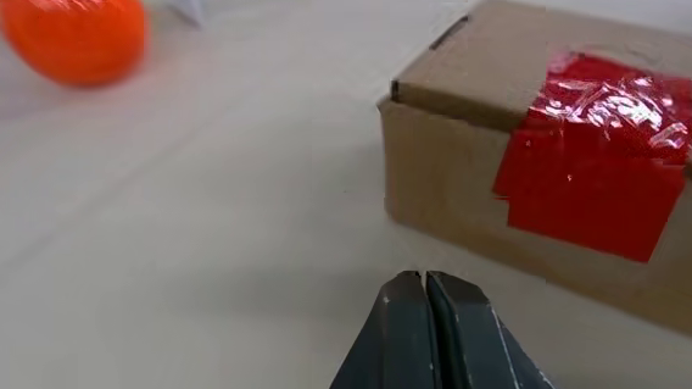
[request] What gripper opening do I need for the tape? No need to be exact.
[reply] For the tape, the width is 47mm.
[request] From the camera, how far is the tape? No need to be exact.
[reply] The distance between the lens and the tape is 133mm.
